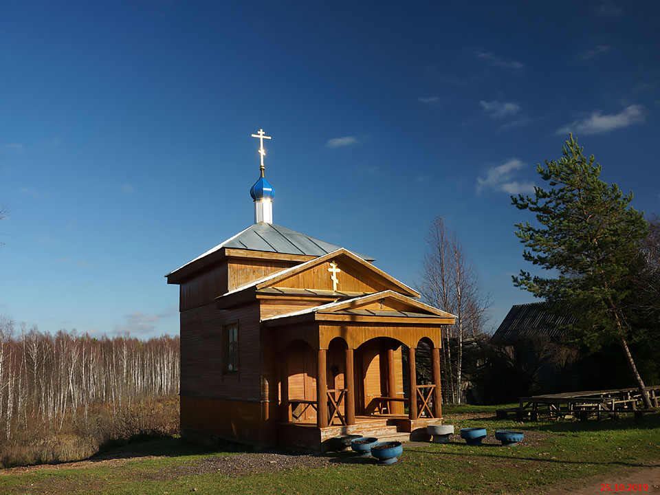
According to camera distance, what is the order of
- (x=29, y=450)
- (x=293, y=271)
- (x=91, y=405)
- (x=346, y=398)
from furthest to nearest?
(x=91, y=405) > (x=29, y=450) > (x=293, y=271) > (x=346, y=398)

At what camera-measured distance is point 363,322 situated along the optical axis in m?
14.0

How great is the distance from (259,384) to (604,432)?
930 cm

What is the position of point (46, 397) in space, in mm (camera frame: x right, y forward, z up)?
(-24157, 46469, -12737)

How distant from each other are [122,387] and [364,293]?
140 feet

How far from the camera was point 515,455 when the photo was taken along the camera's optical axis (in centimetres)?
1155

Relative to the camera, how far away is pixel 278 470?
11320 millimetres

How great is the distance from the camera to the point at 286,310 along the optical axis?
15.6 metres

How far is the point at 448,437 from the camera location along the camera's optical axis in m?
13.9

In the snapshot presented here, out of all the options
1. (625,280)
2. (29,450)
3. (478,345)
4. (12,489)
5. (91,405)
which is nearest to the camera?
(12,489)

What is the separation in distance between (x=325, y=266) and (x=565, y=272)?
415 inches

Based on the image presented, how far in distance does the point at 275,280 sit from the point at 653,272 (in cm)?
1629

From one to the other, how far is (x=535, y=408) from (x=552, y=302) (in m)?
3.77

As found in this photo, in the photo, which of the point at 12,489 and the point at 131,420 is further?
the point at 131,420

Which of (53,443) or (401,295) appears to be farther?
(53,443)

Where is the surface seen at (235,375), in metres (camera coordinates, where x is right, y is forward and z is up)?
(-2.87, 16.55, -3.89)

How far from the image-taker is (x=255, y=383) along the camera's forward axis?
50.0 ft

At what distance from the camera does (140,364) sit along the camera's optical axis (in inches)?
2293

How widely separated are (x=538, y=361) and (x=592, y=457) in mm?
18376

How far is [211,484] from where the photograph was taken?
10391 millimetres

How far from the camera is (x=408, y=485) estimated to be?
9.52 metres

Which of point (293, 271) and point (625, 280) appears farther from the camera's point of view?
point (625, 280)

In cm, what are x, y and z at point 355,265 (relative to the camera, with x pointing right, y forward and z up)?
(80, 1750, -56)
